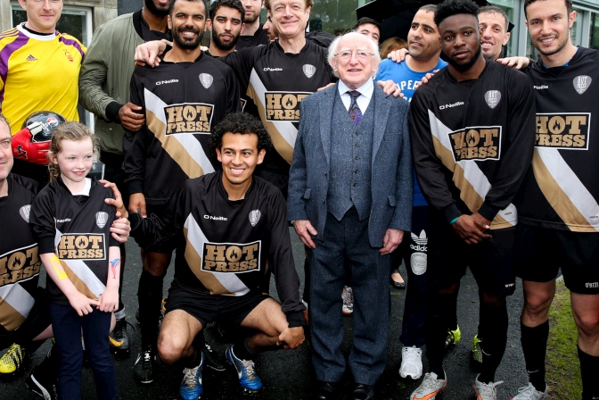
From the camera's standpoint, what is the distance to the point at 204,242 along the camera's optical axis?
11.2 ft

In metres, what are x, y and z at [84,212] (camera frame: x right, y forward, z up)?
(-1.15, 3.02, -0.06)

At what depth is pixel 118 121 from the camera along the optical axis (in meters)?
3.82

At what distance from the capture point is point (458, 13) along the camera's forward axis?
10.3 feet

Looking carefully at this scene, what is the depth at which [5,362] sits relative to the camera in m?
3.68

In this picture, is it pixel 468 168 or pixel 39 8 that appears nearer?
pixel 468 168

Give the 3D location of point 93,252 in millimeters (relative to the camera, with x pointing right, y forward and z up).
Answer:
(-1093, 3001, -276)

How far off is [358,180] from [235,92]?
1143 millimetres

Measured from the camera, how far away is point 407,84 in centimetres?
403

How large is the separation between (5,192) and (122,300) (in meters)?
2.06

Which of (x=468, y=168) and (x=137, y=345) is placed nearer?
(x=468, y=168)

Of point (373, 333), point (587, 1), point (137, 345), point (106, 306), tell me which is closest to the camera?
point (106, 306)

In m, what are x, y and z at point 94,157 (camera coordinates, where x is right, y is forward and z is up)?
(-1.23, 3.38, 0.25)

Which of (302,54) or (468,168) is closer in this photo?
(468,168)

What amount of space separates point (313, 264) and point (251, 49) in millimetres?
1550

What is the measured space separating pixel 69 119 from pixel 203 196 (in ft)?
4.45

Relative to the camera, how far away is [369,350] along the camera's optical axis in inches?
136

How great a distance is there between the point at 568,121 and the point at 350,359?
185 centimetres

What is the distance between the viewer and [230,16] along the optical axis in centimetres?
406

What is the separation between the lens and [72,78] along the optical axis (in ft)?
13.1

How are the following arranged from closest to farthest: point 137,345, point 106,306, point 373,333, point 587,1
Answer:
1. point 106,306
2. point 373,333
3. point 137,345
4. point 587,1

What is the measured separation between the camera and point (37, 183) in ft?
10.7

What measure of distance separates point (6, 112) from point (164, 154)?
1.16m
